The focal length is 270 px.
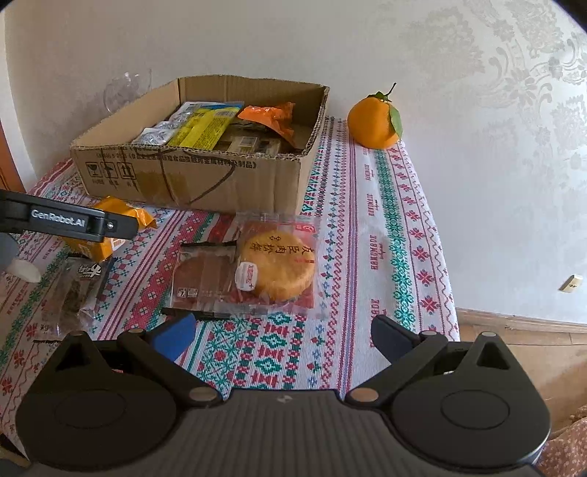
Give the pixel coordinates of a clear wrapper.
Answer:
[279, 268]

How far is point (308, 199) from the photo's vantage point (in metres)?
0.276

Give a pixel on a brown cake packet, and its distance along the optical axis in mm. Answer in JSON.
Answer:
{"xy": [206, 279], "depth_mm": 193}

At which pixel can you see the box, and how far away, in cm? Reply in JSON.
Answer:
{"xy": [191, 176], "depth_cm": 21.1}

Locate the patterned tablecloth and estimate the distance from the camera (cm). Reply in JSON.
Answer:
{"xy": [385, 228], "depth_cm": 25.5}

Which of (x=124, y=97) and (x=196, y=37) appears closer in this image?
(x=196, y=37)

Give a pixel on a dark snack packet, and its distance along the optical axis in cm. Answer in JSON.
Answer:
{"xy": [73, 290], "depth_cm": 16.1}

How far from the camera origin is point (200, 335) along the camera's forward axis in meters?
0.169

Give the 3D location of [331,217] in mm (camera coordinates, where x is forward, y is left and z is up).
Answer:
(260, -47, 34)

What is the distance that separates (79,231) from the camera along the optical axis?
0.400 ft

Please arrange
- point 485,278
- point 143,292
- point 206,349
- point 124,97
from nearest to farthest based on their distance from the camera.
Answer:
point 206,349, point 143,292, point 124,97, point 485,278

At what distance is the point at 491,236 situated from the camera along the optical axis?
1.750 ft

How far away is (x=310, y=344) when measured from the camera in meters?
0.171

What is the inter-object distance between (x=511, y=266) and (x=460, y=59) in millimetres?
584

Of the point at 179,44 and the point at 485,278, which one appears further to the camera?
the point at 485,278

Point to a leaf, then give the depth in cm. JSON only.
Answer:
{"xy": [396, 122], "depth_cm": 33.9}

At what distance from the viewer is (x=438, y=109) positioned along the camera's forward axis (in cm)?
37.7

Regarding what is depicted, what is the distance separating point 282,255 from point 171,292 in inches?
3.31

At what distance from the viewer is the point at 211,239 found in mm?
229

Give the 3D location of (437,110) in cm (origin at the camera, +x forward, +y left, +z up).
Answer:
(38.0, -27.2, 24.9)

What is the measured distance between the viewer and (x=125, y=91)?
0.393 metres

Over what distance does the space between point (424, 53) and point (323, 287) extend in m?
0.420

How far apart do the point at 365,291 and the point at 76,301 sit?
221mm
